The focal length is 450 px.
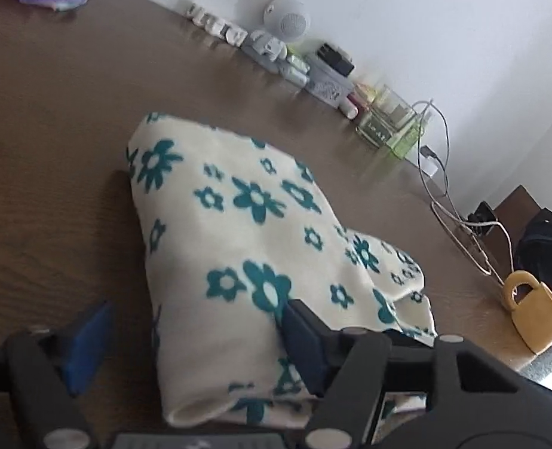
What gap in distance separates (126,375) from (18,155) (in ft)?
0.41

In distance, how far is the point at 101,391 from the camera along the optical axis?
0.14m

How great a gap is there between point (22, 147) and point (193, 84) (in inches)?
10.72

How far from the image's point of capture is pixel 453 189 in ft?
4.89

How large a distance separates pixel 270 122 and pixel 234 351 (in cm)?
40.6

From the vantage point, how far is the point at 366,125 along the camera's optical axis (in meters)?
0.84

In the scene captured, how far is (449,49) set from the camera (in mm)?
1012

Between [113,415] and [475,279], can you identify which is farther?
[475,279]

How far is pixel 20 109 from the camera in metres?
0.22

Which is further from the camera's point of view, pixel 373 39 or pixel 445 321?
pixel 373 39

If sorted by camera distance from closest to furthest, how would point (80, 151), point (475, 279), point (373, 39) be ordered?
point (80, 151), point (475, 279), point (373, 39)

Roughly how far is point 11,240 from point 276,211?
12.4 cm

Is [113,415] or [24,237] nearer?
[113,415]

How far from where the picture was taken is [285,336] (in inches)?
5.83

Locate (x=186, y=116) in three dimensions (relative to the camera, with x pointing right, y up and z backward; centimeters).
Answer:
(-7.6, 9.3, -36.8)

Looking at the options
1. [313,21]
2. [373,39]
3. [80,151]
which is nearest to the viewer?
[80,151]

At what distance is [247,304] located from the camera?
15.6cm

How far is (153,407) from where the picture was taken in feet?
0.50

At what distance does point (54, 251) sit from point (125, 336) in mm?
49

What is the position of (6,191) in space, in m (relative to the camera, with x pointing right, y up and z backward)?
(-0.122, 0.014, -0.175)

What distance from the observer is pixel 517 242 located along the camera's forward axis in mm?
1314

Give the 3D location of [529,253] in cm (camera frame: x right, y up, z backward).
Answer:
(80.9, -9.8, -123.6)

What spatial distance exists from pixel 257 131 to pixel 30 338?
1.280 feet
